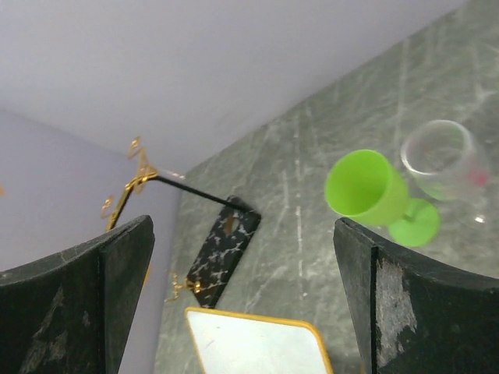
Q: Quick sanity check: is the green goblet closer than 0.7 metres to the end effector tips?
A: yes
